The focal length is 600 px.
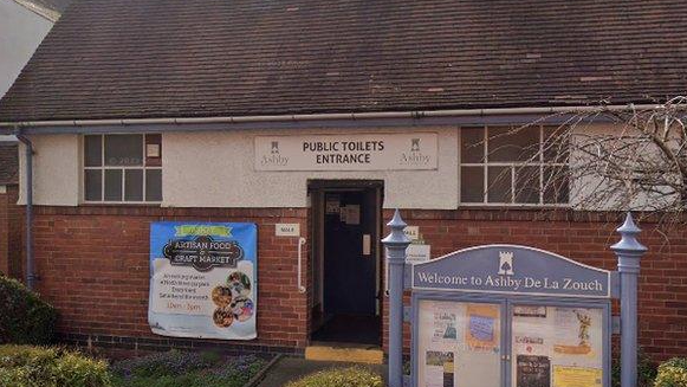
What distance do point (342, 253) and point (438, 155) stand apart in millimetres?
3239

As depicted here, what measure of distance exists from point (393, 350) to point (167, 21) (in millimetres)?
8634

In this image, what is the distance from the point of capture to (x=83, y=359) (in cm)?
535

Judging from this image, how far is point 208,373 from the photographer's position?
8.09 metres

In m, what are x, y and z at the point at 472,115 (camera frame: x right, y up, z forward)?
(1.70, 1.03, 7.73)

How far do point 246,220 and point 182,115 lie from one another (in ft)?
5.88

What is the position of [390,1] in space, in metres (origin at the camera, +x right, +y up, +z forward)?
(0.85, 3.41, 10.39)

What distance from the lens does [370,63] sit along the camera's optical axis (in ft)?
29.9

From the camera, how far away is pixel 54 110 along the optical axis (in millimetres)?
9621

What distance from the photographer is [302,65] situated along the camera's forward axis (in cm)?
944

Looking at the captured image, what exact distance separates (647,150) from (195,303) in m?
6.58

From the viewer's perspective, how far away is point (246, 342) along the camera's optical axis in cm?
905

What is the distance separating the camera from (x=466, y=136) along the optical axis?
814 cm

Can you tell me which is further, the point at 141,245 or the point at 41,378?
the point at 141,245

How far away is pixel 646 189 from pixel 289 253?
5250 mm

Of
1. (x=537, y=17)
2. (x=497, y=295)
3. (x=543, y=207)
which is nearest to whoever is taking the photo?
(x=497, y=295)

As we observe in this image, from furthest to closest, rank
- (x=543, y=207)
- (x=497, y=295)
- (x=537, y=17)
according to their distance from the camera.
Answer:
(x=537, y=17) → (x=543, y=207) → (x=497, y=295)

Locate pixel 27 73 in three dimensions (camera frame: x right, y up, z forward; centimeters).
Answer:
(-553, 212, 1082)

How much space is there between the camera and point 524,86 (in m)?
7.86

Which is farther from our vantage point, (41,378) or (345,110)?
(345,110)

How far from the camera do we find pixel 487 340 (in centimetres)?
491

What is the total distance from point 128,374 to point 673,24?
9.12 meters
